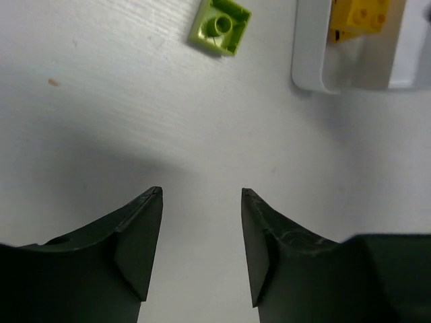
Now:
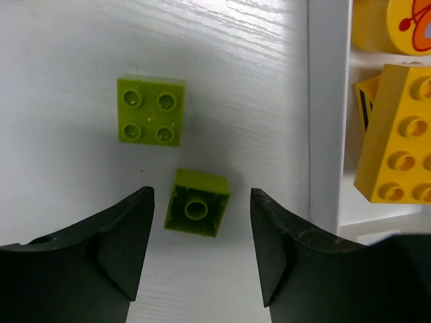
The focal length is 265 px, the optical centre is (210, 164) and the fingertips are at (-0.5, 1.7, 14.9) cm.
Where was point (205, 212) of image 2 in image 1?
[230, 27]
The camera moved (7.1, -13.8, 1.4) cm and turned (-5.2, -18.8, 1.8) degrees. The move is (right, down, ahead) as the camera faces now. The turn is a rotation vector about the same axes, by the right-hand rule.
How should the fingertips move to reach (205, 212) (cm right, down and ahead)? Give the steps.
Match in image 1: (230, 27)
Lens distortion: small
With the camera's turn undone = (230, 27) rotated by (5.2, 18.8, -1.8) degrees = (322, -21)
Disparity in y = -21 − 212 = -233 px
Pixels from centre = -21 − 164 = -185 px
Depth = (focal length × move down − pixels from centre × move ahead) ÷ disparity = (265 × (-13.8) − (-185) × 1.4) ÷ (-233) = (-3657 − (-259)) ÷ (-233) = -3398 ÷ (-233) = 14.6 cm
Right of the camera = (x − centre x) × depth ÷ focal length = (205 − 210) × 14.6 ÷ 265 = -0.3 cm
Down from the camera = (y − centre y) × depth ÷ focal length = (212 − 164) × 14.6 ÷ 265 = 2.6 cm
Offset = (right, down, depth) − fingertips = (-0.3, 2.6, 14.6) − (-0.5, 1.7, 14.9) = (0.2, 0.9, -0.3) cm
Is that point where the fingertips would close? yes
